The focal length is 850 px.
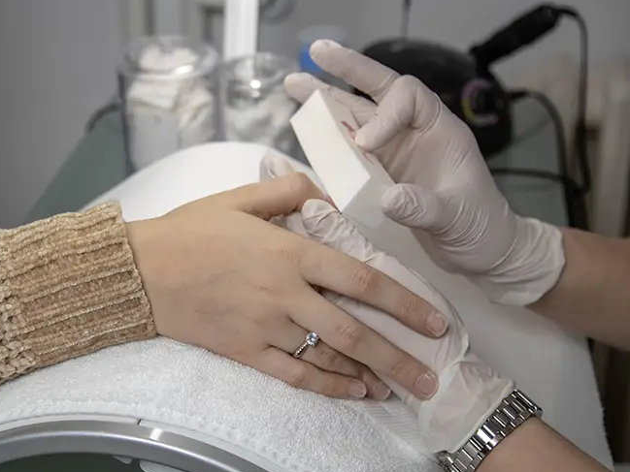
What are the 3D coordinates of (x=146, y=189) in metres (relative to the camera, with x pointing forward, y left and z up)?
(0.88, 0.18, 0.05)

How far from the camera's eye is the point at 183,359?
24.5 inches

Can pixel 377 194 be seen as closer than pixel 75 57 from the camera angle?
Yes

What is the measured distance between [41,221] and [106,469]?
0.64 ft

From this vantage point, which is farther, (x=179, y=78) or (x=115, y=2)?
(x=115, y=2)

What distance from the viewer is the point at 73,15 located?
1530 millimetres

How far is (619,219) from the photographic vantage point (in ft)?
4.46

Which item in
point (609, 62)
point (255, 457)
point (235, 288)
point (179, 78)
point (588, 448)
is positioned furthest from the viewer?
point (609, 62)

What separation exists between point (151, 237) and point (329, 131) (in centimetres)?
18

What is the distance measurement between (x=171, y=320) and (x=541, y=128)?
2.69ft

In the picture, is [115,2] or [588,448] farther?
[115,2]

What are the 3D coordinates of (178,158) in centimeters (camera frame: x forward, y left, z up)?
(91, 15, 8)

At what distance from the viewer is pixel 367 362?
0.66 m

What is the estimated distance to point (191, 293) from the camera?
25.7 inches

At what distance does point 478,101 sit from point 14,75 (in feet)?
2.92

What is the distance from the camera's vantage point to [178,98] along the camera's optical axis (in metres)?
1.08

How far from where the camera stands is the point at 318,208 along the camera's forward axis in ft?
2.24

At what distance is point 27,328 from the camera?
62cm

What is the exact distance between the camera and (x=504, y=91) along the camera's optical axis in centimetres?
123

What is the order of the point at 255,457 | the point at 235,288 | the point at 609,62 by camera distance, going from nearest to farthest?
the point at 255,457 < the point at 235,288 < the point at 609,62

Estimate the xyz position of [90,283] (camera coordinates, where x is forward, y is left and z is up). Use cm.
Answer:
(64, 17, -4)

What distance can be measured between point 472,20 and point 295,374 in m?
0.96

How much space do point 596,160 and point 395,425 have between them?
0.85 m
